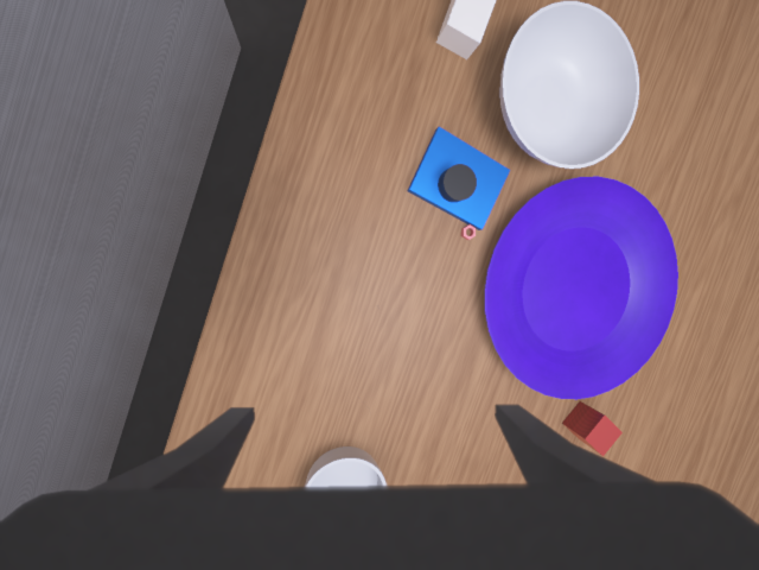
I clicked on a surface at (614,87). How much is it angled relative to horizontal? Approximately 57°
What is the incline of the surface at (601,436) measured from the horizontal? Approximately 0°
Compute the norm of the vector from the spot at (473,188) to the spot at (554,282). Approximately 5.7 in
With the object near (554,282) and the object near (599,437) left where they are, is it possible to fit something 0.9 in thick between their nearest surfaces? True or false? False
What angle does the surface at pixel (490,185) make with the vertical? Approximately 90°
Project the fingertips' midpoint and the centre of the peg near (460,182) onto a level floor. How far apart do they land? Approximately 6.5 in
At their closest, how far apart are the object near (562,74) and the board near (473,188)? Approximately 0.8 in
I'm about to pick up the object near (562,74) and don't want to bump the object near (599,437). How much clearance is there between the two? Approximately 10.3 in
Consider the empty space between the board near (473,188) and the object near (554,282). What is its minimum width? Approximately 0.8 in
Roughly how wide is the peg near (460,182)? Approximately 1.3 in
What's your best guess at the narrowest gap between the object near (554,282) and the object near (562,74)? Approximately 0.7 in
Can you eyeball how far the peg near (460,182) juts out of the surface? Approximately 0.6 in
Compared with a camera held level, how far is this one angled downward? Approximately 77°
